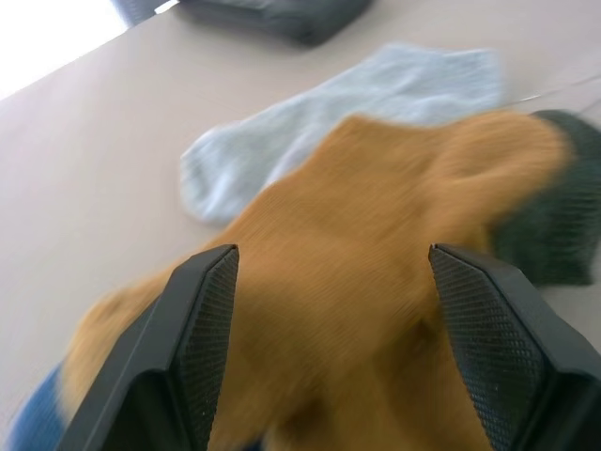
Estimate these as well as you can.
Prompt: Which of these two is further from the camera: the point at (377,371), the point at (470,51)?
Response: The point at (470,51).

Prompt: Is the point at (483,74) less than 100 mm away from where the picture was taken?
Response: No.

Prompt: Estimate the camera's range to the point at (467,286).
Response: About 84 mm.

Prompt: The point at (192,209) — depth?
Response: About 210 mm.

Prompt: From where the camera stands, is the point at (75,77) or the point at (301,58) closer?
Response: The point at (301,58).

